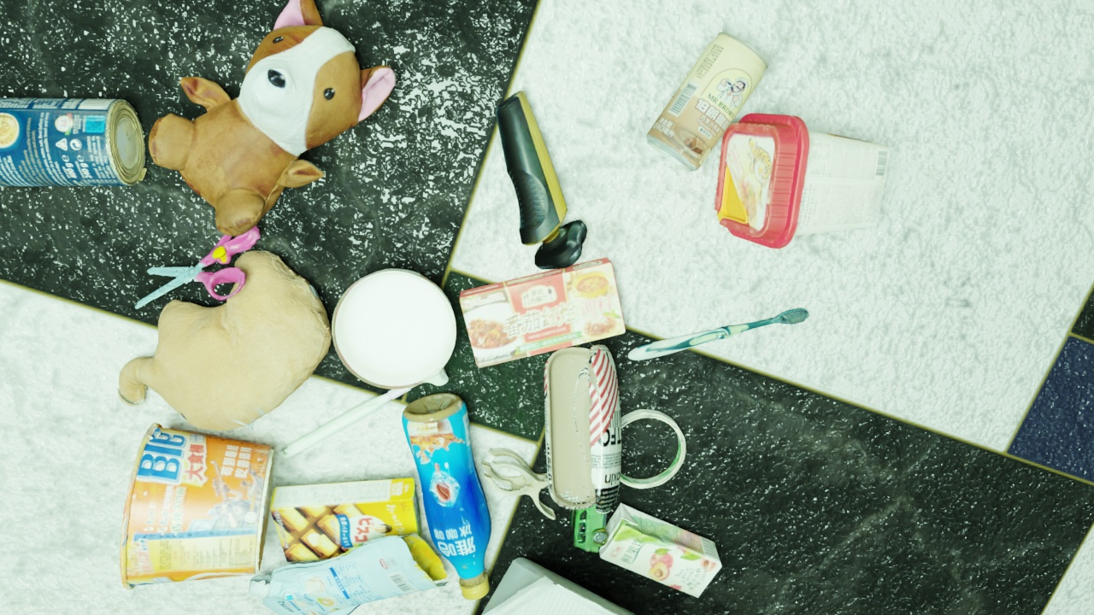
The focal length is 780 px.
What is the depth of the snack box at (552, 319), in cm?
77.5
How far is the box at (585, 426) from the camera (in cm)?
77.9
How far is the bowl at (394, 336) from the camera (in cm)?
74.6
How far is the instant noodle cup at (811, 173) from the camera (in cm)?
72.6
